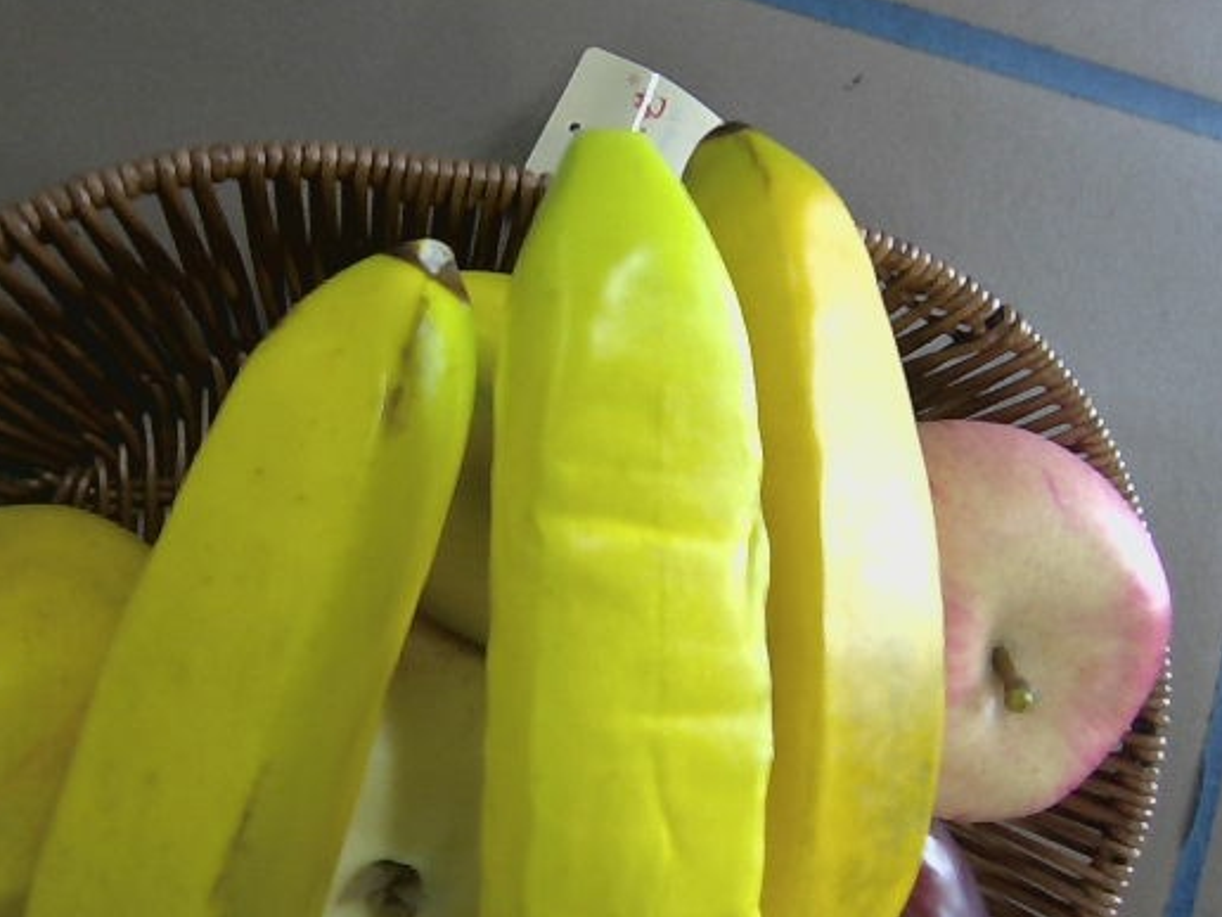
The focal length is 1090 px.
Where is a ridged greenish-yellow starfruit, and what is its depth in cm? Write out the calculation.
Position in the image: (616, 586)
Edges: (490, 569), (767, 576)
Span in pixels = √((767 − 490)² + (576 − 569)²) = 277 px
True span ≈ 3.2 cm
Depth = focal length × true span ÷ span in pixels = 1090 × 3.2 ÷ 277 = 12.6 cm
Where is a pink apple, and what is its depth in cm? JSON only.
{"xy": [1036, 612], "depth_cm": 20.7}
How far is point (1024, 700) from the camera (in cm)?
20.6
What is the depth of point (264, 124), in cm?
24.5
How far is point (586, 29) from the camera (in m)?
0.26
